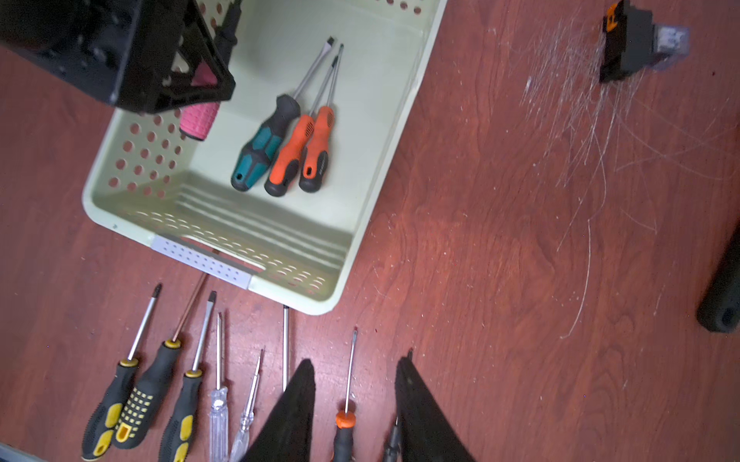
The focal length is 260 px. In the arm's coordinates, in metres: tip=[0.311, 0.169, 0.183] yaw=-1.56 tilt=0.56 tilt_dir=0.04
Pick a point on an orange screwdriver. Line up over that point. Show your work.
Orange screwdriver: at (286, 166)
Going straight down, the gripper lands at: (364, 298)
Offset right in the image ~ -0.076 m
Offset up in the image ~ 0.122 m
Image right, in the arm's axes = (cos(yaw), sin(yaw)) = (cos(-1.56), sin(-1.56)) = (0.011, -1.000)
Image up, in the arm's axes = (-sin(yaw), cos(yaw)) = (1.000, 0.011)
Move = offset right * image right + offset up * image up = -0.076 * (0.011, -1.000) + 0.122 * (1.000, 0.011) = (0.121, 0.077) m
Goal = tip + move = (0.311, 0.169) + (0.121, 0.077) = (0.432, 0.246) m
Distance to move = sqrt(0.121**2 + 0.077**2) = 0.143 m
Lined up before moving (within 0.02 m)? 0.143 >= 0.02, so no
